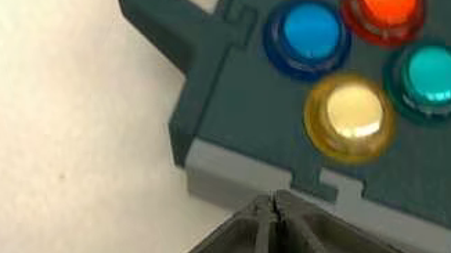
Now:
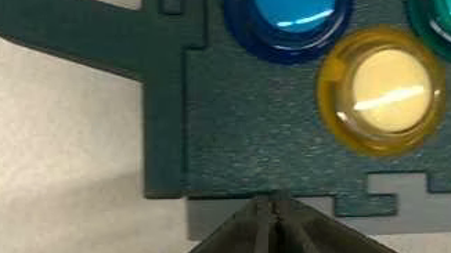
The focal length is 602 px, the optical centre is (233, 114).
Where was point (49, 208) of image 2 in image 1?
[94, 136]
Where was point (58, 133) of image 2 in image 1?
[105, 82]
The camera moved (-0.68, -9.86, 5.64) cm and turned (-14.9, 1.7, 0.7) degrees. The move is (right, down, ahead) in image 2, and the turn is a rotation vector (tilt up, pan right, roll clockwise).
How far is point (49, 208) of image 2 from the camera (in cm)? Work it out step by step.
Same point in image 1: (94, 136)
Lens distortion: small
Without the rotation = (94, 136) rotated by (14.9, -1.7, -0.7) degrees = (71, -21)
Parallax in y = -21 − 208 = -229 px
Pixels from centre = -21 − 114 = -135 px
Depth = (focal length × move down − pixels from centre × move ahead) ÷ parallax = (602 × (-9.86) − (-135) × 5.64) ÷ (-229) = (-5935.72 − (-761.4)) ÷ (-229) = -5174.32 ÷ (-229) = 22.6 cm
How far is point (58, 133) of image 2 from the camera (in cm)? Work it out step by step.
Same point in image 1: (105, 82)
Lens distortion: small
Without the rotation = (105, 82) rotated by (14.9, -1.7, -0.7) degrees = (78, -80)
Parallax in y = -80 − 133 = -213 px
Pixels from centre = -80 − 114 = -194 px
Depth = (focal length × move down − pixels from centre × move ahead) ÷ parallax = (602 × (-9.86) − (-194) × 5.64) ÷ (-213) = (-5935.72 − (-1094.16)) ÷ (-213) = -4841.56 ÷ (-213) = 22.7 cm
